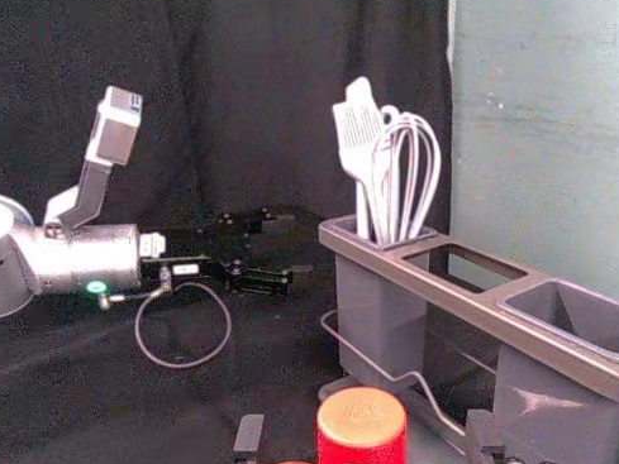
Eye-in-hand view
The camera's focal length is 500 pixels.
Operator: Could you check which is nearer to the camera, the spot at pixel (x=284, y=151) or the red cap at pixel (x=361, y=448)? Return JSON.
Robot: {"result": "red cap at pixel (x=361, y=448)"}
Operator: Could you check which is nearer to the camera, the spot at pixel (x=103, y=443) or the spot at pixel (x=251, y=119)? Return JSON.
Robot: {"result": "spot at pixel (x=103, y=443)"}
Operator: Could you check which is nearer to the camera, the spot at pixel (x=77, y=122) or the spot at pixel (x=450, y=125)? Return JSON.
Robot: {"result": "spot at pixel (x=77, y=122)"}
Operator: Could you check which is nearer to the camera, the spot at pixel (x=170, y=202) or the spot at pixel (x=170, y=340)? Return JSON.
Robot: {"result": "spot at pixel (x=170, y=340)"}
Operator: What distance separates the spot at pixel (x=450, y=125) from the red cap at pixel (x=361, y=448)? I need it in metres. Return JSON.
Robot: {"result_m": 0.889}
